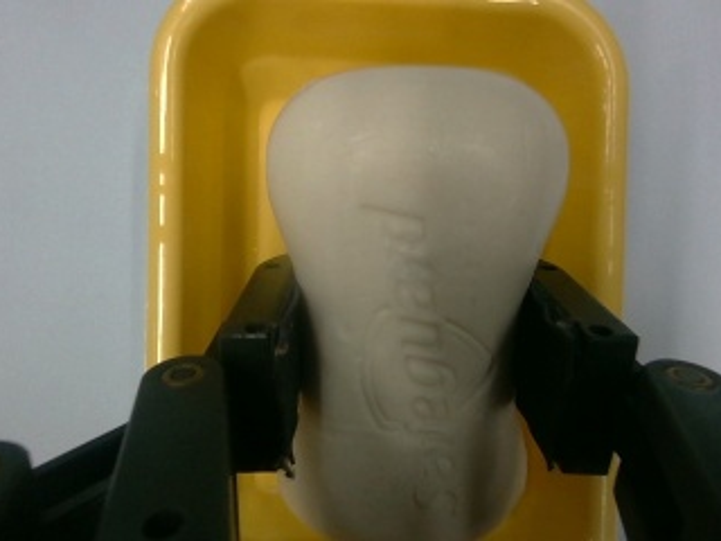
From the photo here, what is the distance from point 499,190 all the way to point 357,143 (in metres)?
0.021

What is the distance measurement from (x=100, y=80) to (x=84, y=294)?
5.4cm

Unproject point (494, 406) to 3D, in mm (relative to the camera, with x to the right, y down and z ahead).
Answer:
(22, 22, 79)

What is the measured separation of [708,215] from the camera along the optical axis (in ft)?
0.458

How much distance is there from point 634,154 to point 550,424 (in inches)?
3.78

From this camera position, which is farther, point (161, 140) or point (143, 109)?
point (143, 109)

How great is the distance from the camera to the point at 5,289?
12.1cm

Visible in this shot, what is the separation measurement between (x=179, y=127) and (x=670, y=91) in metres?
0.131

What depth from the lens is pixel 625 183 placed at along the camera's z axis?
3.94 inches

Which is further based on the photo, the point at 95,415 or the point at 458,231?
the point at 95,415

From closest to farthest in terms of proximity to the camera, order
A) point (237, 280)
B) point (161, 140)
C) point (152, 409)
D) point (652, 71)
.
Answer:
point (152, 409) → point (161, 140) → point (237, 280) → point (652, 71)

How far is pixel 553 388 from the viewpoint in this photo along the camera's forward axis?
7.4 centimetres

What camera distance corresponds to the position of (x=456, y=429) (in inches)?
2.99

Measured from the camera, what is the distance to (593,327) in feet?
0.236

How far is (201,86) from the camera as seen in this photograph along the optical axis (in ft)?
0.324

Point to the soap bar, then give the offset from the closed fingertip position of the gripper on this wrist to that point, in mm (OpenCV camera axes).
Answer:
[417, 280], offset (1, -7, -43)

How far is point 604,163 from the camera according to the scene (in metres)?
0.099

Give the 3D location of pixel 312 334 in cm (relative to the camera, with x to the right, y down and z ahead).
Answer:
(-0.8, 1.0, 7.8)

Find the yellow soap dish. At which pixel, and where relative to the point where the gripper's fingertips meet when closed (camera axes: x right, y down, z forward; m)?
(174, 145), offset (-0.043, -0.032, -0.020)
